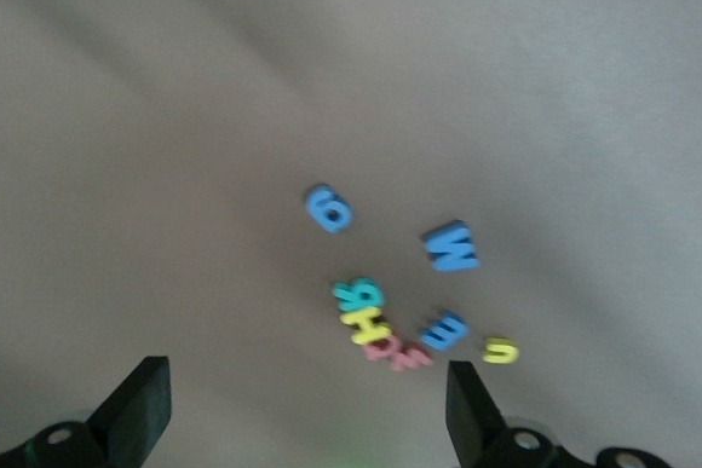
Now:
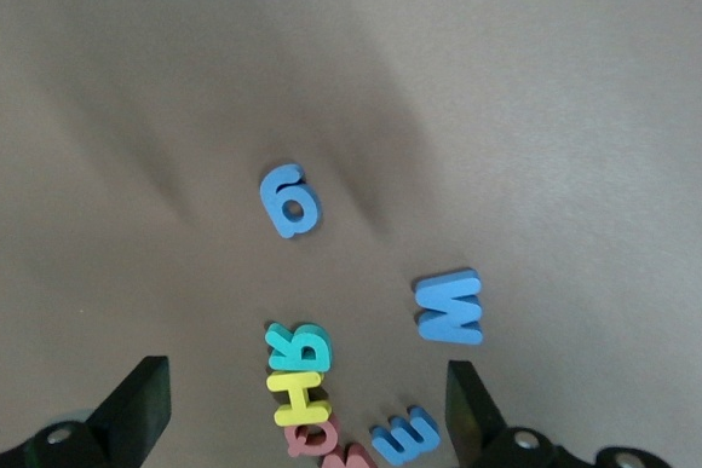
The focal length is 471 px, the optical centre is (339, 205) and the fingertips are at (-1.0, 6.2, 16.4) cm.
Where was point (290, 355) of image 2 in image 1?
[353, 300]
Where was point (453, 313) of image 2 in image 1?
[454, 252]
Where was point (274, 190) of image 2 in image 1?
[316, 205]
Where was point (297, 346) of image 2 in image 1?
[356, 293]
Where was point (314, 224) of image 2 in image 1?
[349, 221]
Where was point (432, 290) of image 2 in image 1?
[436, 241]
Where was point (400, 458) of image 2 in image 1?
[443, 345]
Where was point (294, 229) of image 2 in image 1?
[336, 225]
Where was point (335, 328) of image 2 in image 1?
[379, 276]
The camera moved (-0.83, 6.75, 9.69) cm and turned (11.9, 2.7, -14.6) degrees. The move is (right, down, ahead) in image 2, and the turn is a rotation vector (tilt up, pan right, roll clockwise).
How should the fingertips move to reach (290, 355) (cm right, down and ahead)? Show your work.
In image 1: (353, 300)
Lens distortion: small
Without the rotation = (353, 300) rotated by (-11.9, -2.7, 14.6) degrees = (292, 405)
Shift in y = 405 − 355 = 50 px
Pixels from centre = 405 − 205 = 200 px
Depth = (focal length × move down − pixels from centre × move ahead) ÷ shift = (471 × 6.75 − 200 × 9.69) ÷ 50 = (3179.25 − 1938) ÷ 50 = 1241.25 ÷ 50 = 24.8 cm
Right of the camera = (x − centre x) × depth ÷ focal length = (290 − 339) × 24.8 ÷ 471 = -2.6 cm
Down from the camera = (y − centre y) × depth ÷ focal length = (355 − 205) × 24.8 ÷ 471 = 7.9 cm
Offset = (right, down, depth) − fingertips = (-2.6, 7.9, 24.8) − (-1.0, 6.2, 16.4) = (-1.6, 1.7, 8.4) cm
Between the fingers? no
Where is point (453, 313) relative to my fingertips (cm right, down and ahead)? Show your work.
In image 1: (454, 252)
Lens distortion: small
Without the rotation = (454, 252) rotated by (-11.9, -2.7, 14.6) degrees = (407, 379)
Shift in y = 379 − 313 = 66 px
Pixels from centre = 379 − 205 = 174 px
Depth = (focal length × move down − pixels from centre × move ahead) ÷ shift = (471 × 6.75 − 174 × 9.69) ÷ 66 = (3179.25 − 1686.06) ÷ 66 = 1493.19 ÷ 66 = 22.6 cm
Right of the camera = (x − centre x) × depth ÷ focal length = (453 − 339) × 22.6 ÷ 471 = 5.5 cm
Down from the camera = (y − centre y) × depth ÷ focal length = (313 − 205) × 22.6 ÷ 471 = 5.2 cm
Offset = (right, down, depth) − fingertips = (5.5, 5.2, 22.6) − (-1.0, 6.2, 16.4) = (6.5, -1.0, 6.2) cm
Between the fingers? no
